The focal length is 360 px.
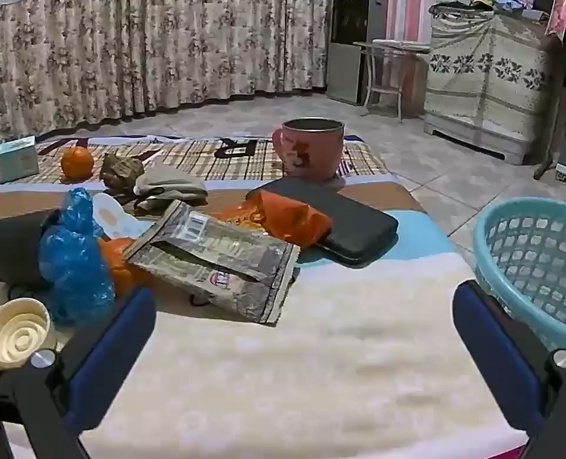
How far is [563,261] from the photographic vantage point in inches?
14.74

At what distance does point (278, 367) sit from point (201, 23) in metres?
2.682

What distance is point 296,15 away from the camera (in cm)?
263.5

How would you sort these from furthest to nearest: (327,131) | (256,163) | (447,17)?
(447,17) > (256,163) > (327,131)

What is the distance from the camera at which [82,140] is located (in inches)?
22.12

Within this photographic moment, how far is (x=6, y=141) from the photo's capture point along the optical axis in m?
1.788

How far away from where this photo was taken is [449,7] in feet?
5.647

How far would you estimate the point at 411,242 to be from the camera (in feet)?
1.130

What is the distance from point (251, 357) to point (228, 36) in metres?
2.757

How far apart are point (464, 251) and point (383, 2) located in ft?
7.824

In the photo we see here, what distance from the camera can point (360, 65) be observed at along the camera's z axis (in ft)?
8.738

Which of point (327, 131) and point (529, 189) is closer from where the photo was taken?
point (327, 131)

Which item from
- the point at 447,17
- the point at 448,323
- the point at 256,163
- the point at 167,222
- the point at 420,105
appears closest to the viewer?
the point at 448,323

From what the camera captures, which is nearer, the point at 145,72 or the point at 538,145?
the point at 538,145

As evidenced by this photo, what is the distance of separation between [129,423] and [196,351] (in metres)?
0.071

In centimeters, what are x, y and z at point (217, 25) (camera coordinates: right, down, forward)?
(-51.4, -151.7, 236.8)

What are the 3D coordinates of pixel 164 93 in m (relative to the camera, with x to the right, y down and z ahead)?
(-0.888, -0.974, 2.406)

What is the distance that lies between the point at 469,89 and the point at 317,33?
156.9 cm

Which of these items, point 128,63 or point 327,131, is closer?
point 327,131

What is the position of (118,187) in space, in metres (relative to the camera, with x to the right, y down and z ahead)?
(-0.211, -0.048, 0.428)

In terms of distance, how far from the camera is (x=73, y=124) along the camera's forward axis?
2.107m

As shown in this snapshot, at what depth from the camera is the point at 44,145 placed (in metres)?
0.544

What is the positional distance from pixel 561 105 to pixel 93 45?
119.35 inches
